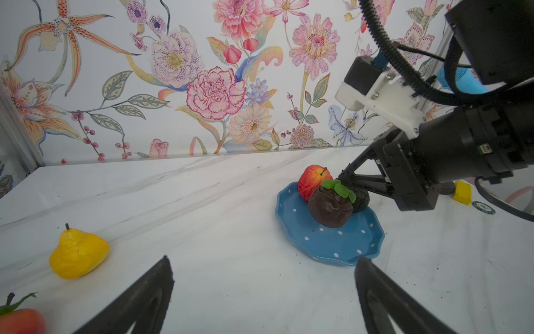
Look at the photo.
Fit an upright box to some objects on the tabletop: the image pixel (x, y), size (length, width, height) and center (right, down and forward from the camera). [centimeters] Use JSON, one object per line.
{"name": "yellow pear", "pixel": [78, 252], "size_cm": [4.4, 4.1, 5.5], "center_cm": [-23.8, 10.8, 24.0]}

